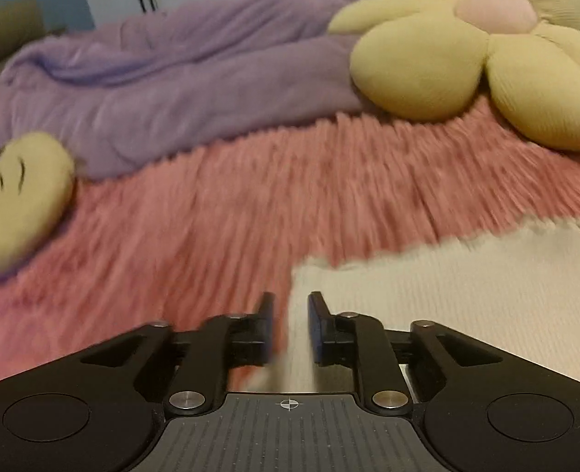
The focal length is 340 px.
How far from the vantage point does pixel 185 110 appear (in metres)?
0.42

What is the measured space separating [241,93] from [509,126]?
32.3 centimetres

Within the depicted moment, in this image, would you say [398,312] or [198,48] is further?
[198,48]

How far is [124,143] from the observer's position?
17.07 inches

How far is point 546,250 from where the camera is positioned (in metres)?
0.18

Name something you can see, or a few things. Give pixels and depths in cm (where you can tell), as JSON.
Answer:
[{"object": "round face cushion", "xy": [6, 206], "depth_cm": 30.7}, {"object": "cream-white garment", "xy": [494, 304], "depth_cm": 16.3}, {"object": "purple duvet", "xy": [148, 81]}, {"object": "pink fuzzy bedspread", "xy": [218, 225], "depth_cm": 29.1}, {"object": "big yellow flower cushion", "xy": [494, 49], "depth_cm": 31.2}]

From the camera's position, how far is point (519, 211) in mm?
220

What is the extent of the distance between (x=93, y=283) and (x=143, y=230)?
7.2cm

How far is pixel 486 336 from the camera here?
0.15 metres

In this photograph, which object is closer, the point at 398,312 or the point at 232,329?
the point at 232,329

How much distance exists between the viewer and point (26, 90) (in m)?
0.52

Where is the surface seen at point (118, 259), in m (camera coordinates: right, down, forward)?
(-0.157, 0.023, 0.290)

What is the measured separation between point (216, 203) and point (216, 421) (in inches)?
10.66

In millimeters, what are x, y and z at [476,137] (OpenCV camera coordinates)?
(185, -95, 295)

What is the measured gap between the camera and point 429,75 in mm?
320

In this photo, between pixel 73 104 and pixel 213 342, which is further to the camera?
pixel 73 104

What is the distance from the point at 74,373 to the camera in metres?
0.06

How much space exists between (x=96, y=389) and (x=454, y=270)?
0.18 meters
